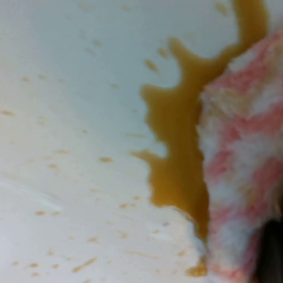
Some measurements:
**Question:** How far back from the lens is the orange-brown puddle at (176, 147)? Roughly is fine. Answer in a sentence.
**Answer:** The range from the camera to the orange-brown puddle at (176, 147) is 10 centimeters.

**Question:** Say the depth of the point at (151, 105). Roughly is fine. Answer in a sentence.
**Answer:** The distance between the lens and the point at (151, 105) is 10 centimeters.

**Question:** Depth of the point at (111, 185) from the viewer? Roughly is fine. Answer in a sentence.
**Answer:** The distance between the lens and the point at (111, 185) is 12 centimeters.

**Question:** The point at (190, 124) is how far from the point at (111, 185)? Roughly is fine. Answer in a sentence.
**Answer:** The direct distance between the point at (111, 185) and the point at (190, 124) works out to 3 centimeters.

